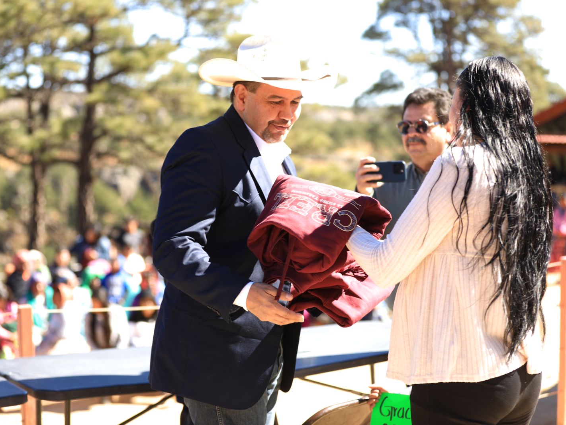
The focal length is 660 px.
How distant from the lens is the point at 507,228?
1655mm

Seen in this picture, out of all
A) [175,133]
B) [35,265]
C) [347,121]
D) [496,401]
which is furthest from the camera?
[347,121]

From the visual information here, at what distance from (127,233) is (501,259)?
382 inches

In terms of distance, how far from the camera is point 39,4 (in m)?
13.9

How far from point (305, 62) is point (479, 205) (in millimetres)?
13666

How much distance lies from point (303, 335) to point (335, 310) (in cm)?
180

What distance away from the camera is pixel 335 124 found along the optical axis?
1776 inches

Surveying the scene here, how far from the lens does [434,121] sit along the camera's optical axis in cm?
312

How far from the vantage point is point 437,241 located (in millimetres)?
1664

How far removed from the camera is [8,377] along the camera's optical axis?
279 centimetres

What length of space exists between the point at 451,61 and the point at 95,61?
44.7 ft

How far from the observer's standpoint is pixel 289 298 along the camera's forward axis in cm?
183

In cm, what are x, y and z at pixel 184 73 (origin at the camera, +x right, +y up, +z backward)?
(-225, 317, -1503)

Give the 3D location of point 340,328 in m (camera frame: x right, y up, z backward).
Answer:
(0.34, -0.69, -3.92)

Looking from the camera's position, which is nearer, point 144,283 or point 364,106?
point 144,283

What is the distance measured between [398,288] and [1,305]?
557 cm

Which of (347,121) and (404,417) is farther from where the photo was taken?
(347,121)

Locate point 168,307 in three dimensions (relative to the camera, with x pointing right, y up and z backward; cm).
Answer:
(-36, -30, -208)

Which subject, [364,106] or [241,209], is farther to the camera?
[364,106]

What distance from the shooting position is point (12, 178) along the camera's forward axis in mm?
32656

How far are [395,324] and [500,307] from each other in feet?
0.92

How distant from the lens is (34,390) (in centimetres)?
257

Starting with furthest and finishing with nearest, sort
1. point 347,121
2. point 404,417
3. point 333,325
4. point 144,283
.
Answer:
point 347,121, point 144,283, point 333,325, point 404,417
